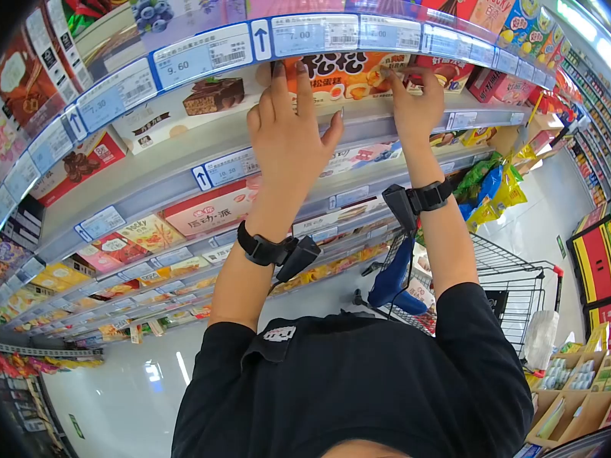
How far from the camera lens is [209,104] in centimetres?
26.9

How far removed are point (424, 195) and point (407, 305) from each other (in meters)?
0.486

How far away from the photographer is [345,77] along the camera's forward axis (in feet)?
0.889

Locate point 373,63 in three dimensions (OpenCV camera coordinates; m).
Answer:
(0.091, -0.229, 0.255)

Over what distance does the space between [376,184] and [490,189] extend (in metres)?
0.392

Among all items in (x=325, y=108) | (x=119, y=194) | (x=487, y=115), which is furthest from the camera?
(x=487, y=115)

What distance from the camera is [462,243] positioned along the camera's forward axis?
29.3 centimetres

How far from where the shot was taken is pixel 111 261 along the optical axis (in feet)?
1.212

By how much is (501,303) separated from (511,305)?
2.48 inches

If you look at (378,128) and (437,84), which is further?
(378,128)

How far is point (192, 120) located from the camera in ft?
0.922

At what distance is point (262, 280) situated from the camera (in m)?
0.307

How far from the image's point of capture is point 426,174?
0.947 feet

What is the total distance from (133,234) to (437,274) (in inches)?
19.60

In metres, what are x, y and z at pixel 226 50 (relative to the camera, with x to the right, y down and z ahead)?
(-0.062, -0.135, 0.134)

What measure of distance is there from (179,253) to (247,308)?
23.4 cm

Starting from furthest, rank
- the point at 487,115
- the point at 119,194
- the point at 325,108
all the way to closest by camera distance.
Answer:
the point at 487,115 → the point at 325,108 → the point at 119,194

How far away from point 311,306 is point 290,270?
42.33 inches

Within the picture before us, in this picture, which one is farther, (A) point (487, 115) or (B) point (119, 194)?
(A) point (487, 115)

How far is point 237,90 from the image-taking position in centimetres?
26.9

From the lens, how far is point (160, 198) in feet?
0.875

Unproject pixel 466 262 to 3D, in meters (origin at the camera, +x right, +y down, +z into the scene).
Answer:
(0.237, 0.050, 0.287)

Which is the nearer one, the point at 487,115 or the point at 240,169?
the point at 240,169
